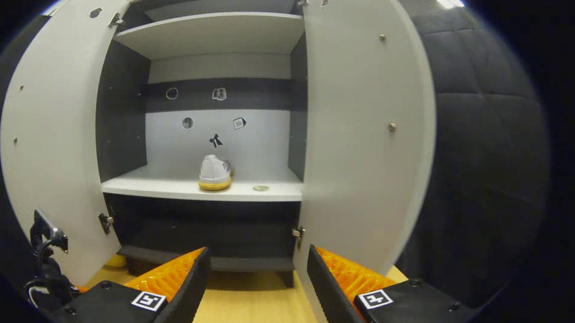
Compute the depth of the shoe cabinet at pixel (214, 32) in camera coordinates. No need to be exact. 15 in or so.
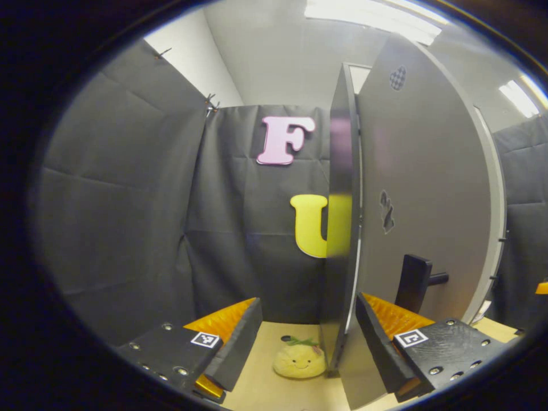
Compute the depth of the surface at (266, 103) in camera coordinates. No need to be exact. 100 in or so.
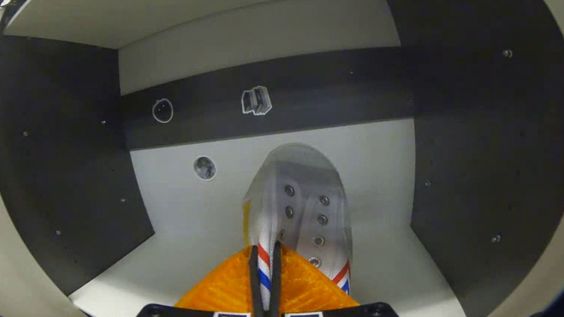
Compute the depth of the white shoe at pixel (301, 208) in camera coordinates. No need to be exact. 6 in or so.
